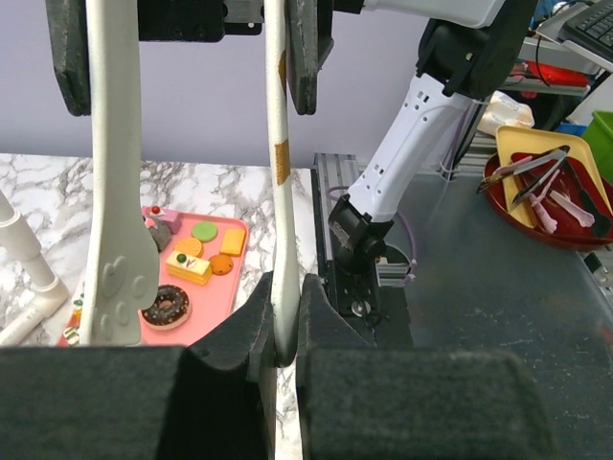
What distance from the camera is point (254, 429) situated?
6.3cm

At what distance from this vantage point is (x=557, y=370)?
0.567 meters

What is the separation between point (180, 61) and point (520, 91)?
1.099 metres

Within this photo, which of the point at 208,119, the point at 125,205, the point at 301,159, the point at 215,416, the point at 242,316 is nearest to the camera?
the point at 215,416

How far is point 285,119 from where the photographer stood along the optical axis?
104 millimetres

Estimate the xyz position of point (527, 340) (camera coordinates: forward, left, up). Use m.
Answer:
(0.595, -0.349, -0.170)

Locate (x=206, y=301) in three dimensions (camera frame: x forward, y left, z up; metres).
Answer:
(0.580, 0.160, -0.103)

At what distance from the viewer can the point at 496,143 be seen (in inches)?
34.43

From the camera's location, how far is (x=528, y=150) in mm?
857

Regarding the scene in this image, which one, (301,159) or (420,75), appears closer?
(420,75)

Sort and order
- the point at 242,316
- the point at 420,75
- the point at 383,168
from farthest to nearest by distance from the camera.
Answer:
the point at 383,168
the point at 420,75
the point at 242,316

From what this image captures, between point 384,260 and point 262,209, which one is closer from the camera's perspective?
point 384,260

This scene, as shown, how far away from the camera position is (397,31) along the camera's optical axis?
0.655m

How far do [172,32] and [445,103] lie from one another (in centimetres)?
34.0

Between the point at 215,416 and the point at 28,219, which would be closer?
the point at 215,416

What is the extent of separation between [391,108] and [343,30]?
0.625ft

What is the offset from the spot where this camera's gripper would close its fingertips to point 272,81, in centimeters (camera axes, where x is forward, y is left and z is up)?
(-4.7, 0.3, 6.0)

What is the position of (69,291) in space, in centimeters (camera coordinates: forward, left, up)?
(56.9, 36.8, -8.7)

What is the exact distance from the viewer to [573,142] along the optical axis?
867 mm

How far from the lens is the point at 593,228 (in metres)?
0.724

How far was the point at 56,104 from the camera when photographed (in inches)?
28.47

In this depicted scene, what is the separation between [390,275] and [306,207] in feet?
0.703

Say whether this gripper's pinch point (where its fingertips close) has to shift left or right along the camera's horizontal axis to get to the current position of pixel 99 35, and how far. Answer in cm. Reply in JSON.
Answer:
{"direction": "left", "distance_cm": 4.9}

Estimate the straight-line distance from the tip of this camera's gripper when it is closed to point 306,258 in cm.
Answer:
51.2

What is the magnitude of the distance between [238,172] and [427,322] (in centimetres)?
47.4

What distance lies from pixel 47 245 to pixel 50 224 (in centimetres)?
5.0

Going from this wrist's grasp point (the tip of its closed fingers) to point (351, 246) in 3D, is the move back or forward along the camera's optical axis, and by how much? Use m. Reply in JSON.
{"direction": "forward", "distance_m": 0.399}
